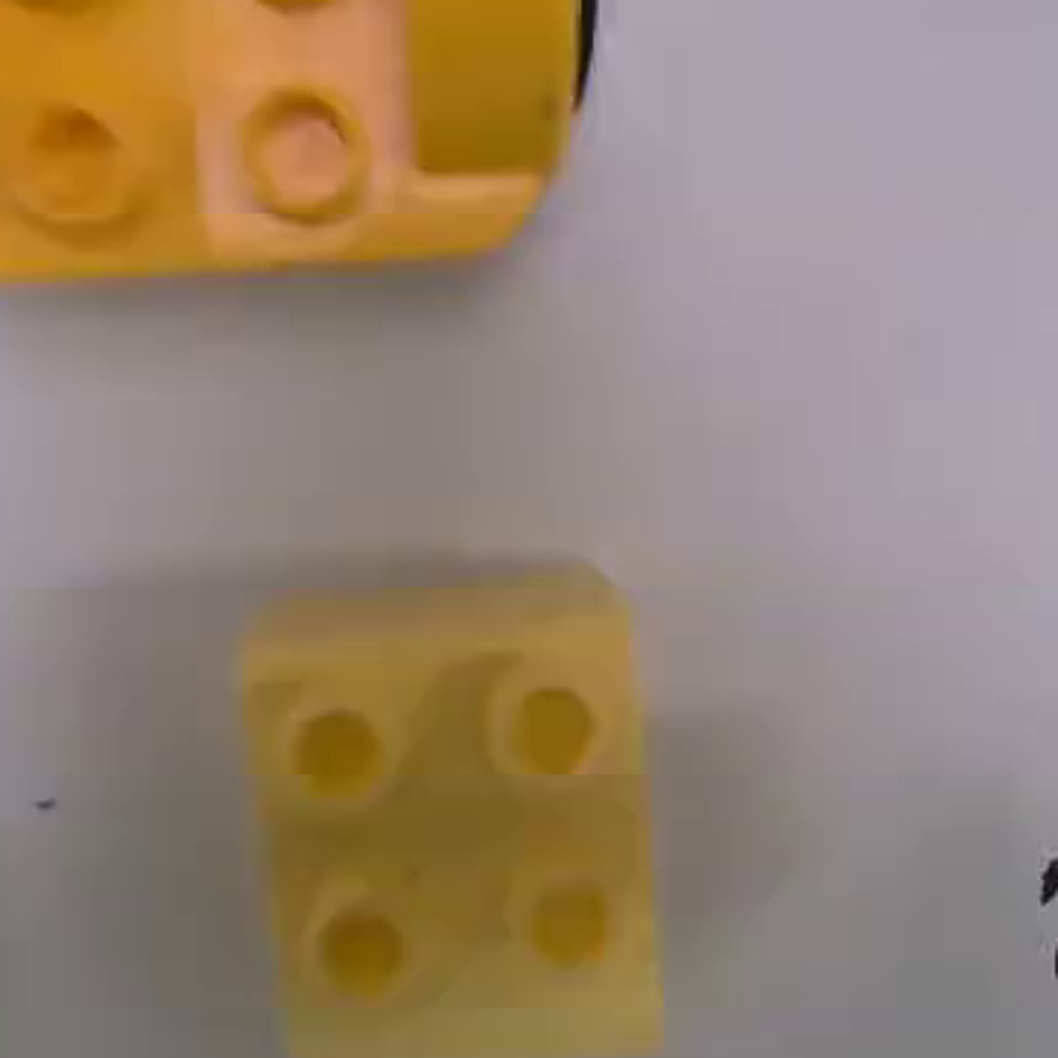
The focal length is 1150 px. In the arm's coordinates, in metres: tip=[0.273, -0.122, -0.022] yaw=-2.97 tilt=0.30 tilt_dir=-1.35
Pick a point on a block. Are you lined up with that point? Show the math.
Block: at (448, 735)
Going straight down, the gripper lands at: (507, 919)
Error right in the picture ~ -0.004 m
Error up in the picture ~ 0.017 m
Picture right, in the arm's axes = (cos(yaw), sin(yaw)) = (cos(-2.97), sin(-2.97)) = (-0.985, -0.171)
Picture up, in the arm's axes = (-sin(yaw), cos(yaw)) = (0.171, -0.985)
Move = error right * picture right + error up * picture up = -0.004 * (-0.985, -0.171) + 0.017 * (0.171, -0.985) = (0.007, -0.016) m
New position = tip + move = (0.273, -0.122) + (0.007, -0.016) = (0.280, -0.138) m
Distance to move = sqrt(0.007**2 + (-0.016)**2) = 0.017 m
Lined up (within 0.02 m)? 0.017 < 0.02, so yes
